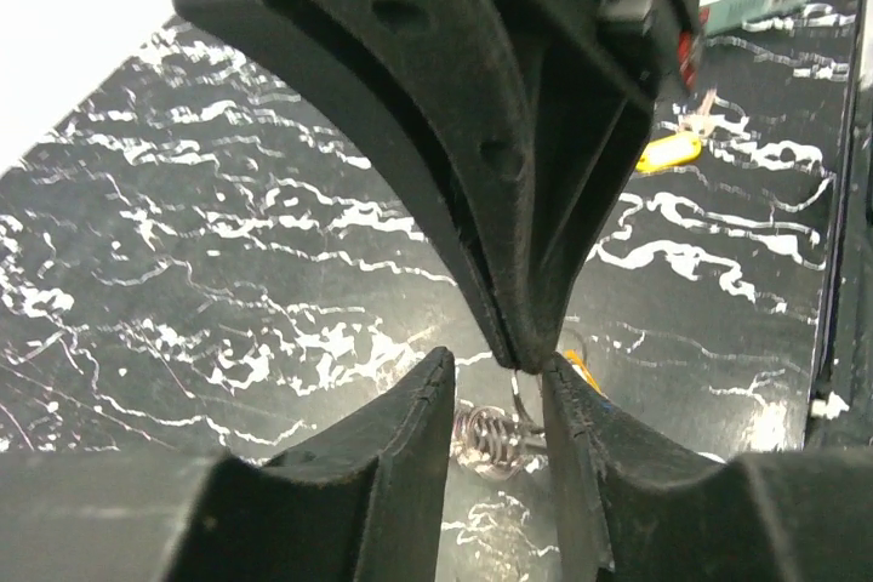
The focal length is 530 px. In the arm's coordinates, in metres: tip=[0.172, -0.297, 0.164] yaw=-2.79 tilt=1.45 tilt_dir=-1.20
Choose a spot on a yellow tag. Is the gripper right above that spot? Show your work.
Yellow tag: pixel (673, 150)
Going straight down, the gripper lands at: (496, 358)
Error right in the image: about 0.103 m
Error up in the image: about 0.223 m
Image right, in the arm's axes = (cos(yaw), sin(yaw)) = (cos(-2.79), sin(-2.79)) = (-0.939, -0.344)
Image up, in the arm's axes = (-sin(yaw), cos(yaw)) = (0.344, -0.939)
Move = error right * image right + error up * image up = 0.103 * (-0.939, -0.344) + 0.223 * (0.344, -0.939) = (-0.020, -0.245) m
Target = tip + move = (0.172, -0.297) + (-0.020, -0.245) = (0.152, -0.542) m
Distance to move = sqrt((-0.020)^2 + (-0.245)^2) = 0.246 m
Lined up (within 0.02 m)? 0.246 >= 0.02, so no
